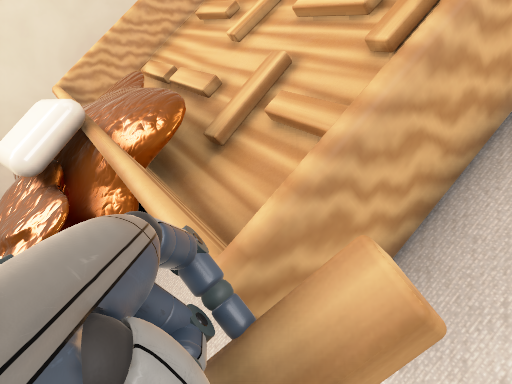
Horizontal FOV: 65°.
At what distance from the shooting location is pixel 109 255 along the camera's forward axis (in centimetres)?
9.4

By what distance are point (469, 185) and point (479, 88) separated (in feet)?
0.254

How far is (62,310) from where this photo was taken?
7.2 cm

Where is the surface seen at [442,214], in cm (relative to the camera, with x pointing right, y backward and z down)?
(15.3, -33.0, 1.8)

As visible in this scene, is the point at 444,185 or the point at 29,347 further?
the point at 444,185

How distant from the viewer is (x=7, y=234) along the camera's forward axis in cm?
54.0

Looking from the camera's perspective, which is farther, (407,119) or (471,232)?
(471,232)

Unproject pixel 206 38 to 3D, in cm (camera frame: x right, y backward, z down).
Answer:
(-11.1, -90.6, -34.6)

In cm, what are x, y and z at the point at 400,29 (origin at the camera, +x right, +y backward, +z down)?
(16.7, -46.6, -18.8)

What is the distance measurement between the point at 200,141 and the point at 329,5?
28.0cm

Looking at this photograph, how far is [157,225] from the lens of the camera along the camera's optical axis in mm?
135

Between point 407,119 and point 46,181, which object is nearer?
point 407,119

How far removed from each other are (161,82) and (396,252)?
727 mm

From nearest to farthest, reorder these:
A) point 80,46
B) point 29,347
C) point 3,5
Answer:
1. point 29,347
2. point 3,5
3. point 80,46

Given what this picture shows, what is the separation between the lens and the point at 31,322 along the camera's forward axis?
0.066 metres

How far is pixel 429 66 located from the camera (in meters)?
0.275

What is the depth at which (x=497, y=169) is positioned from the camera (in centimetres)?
32.5

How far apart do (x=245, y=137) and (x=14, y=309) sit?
497mm

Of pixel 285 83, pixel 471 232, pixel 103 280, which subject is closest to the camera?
pixel 103 280

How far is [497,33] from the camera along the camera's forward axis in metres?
0.301

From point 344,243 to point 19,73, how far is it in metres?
2.106

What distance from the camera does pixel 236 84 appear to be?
0.672 metres

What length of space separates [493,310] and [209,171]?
0.379 meters
